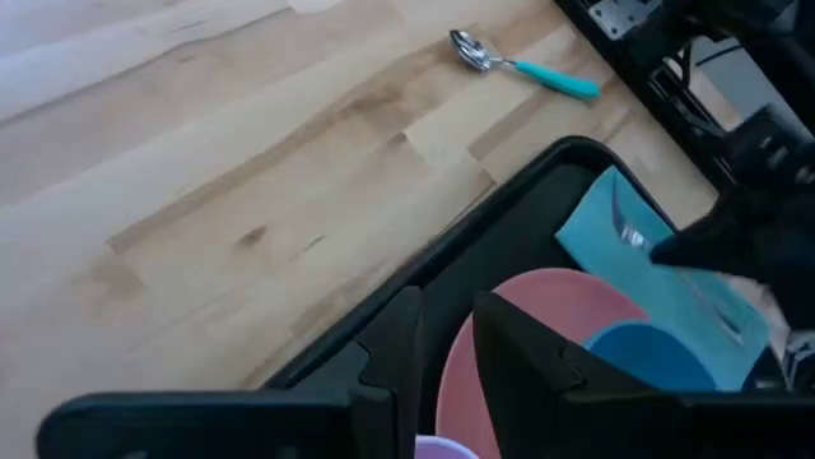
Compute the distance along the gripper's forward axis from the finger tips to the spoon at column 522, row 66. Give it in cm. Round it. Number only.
37
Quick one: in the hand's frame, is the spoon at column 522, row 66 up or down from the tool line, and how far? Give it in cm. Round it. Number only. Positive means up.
7
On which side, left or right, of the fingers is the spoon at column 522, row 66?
right
